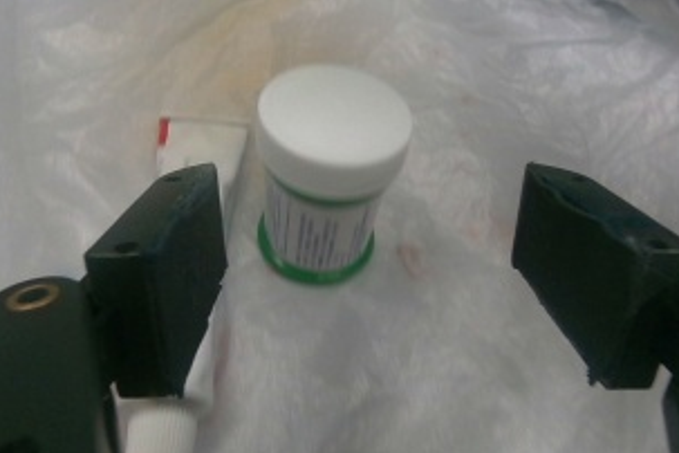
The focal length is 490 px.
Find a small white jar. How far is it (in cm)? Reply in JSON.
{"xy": [332, 124], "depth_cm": 12.1}
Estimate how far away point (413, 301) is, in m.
0.15
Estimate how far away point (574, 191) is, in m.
0.09
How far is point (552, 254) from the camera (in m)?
0.10
